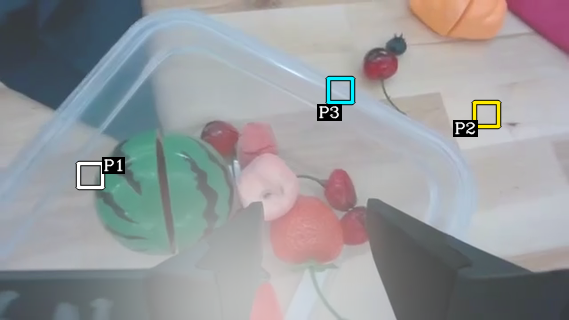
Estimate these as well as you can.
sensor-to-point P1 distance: 18.1 cm
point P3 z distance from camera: 21.5 cm
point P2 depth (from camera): 22.3 cm
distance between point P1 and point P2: 28.8 cm
